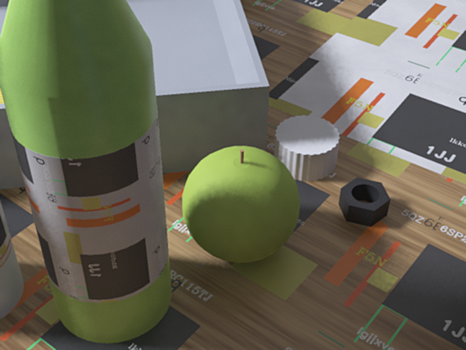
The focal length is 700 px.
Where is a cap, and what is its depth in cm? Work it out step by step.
Pixel: (307, 146)
Edges: (275, 145), (337, 150)
Size in pixels = sqrt((337 - 275)**2 + (150 - 145)**2) = 62 px
Real size ~ 4.9 cm
Distance from the camera = focal length * real size / size in pixels = 700 * 4.9 / 62 = 55.3 cm
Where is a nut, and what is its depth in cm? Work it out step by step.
Pixel: (364, 194)
Edges: (339, 196), (388, 207)
Size in pixels = sqrt((388 - 339)**2 + (207 - 196)**2) = 50 px
Real size ~ 3.6 cm
Distance from the camera = focal length * real size / size in pixels = 700 * 3.6 / 50 = 50.4 cm
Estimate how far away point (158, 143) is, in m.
0.378
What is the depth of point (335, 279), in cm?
47.9
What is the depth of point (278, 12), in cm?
75.8
